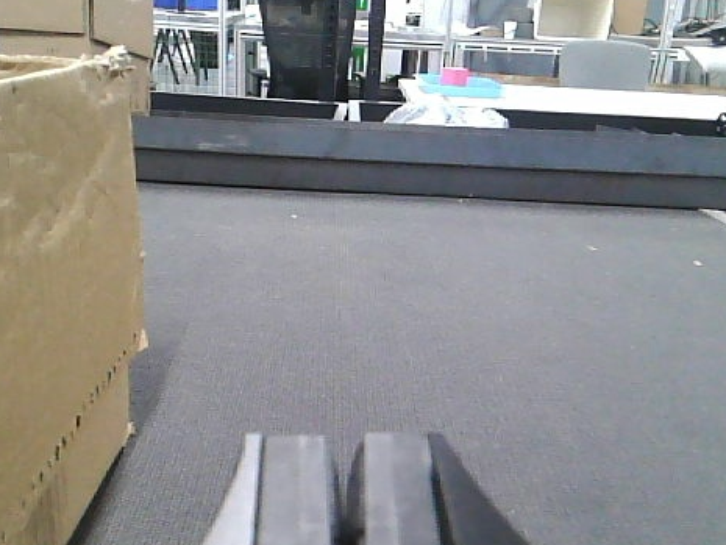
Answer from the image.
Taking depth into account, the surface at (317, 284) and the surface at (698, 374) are 0.304 meters apart.
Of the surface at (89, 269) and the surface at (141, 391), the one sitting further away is the surface at (141, 391).
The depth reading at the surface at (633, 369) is 0.542 meters.
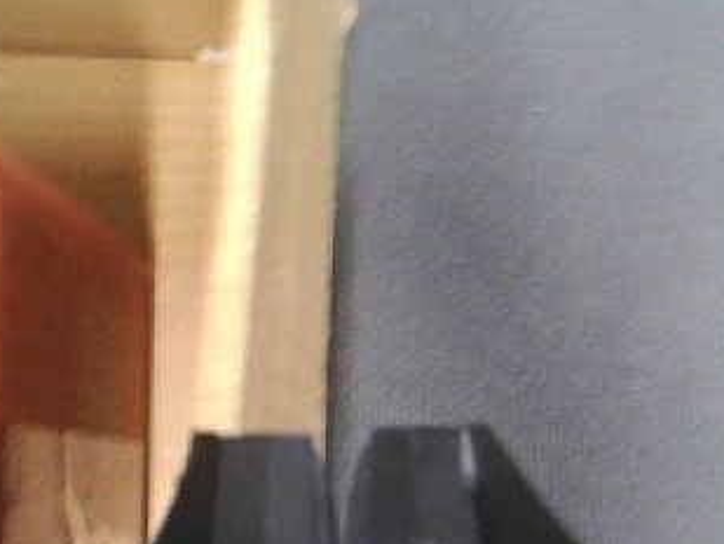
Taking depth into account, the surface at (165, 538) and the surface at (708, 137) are 0.326 meters apart.
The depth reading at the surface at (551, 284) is 0.377 meters.
